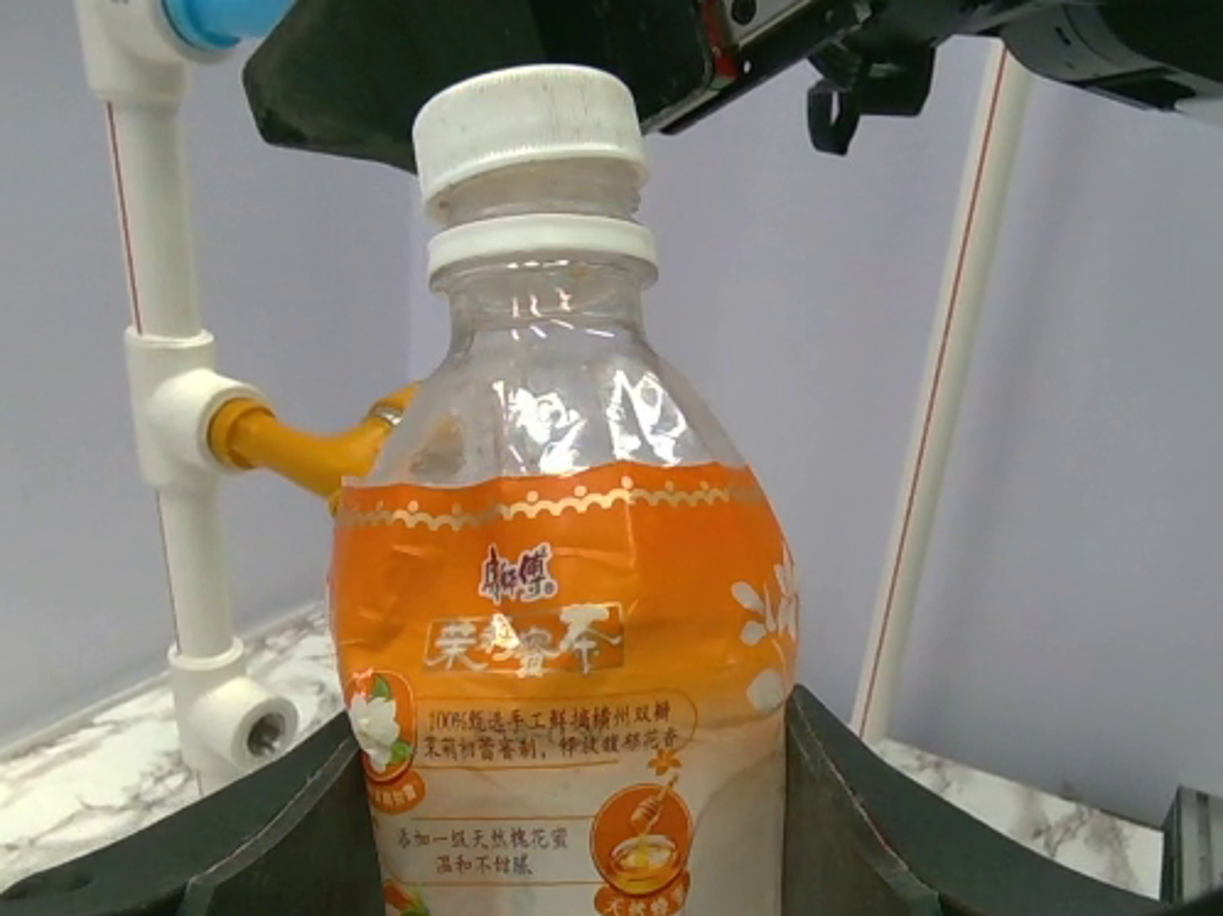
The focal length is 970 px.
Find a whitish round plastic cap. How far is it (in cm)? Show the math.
Pixel: (521, 114)
Edges: (416, 147), (638, 116)
Span in the image = √((638 − 416)² + (147 − 116)²) = 224 px
Physical span ≈ 2.8 cm
Depth = focal length × physical span / span in the image = 970 × 2.8 / 224 = 12.1 cm
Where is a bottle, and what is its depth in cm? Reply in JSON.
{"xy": [566, 600], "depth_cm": 10.4}
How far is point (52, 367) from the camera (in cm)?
63.0
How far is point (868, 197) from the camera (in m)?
0.692
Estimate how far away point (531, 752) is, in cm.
10.5
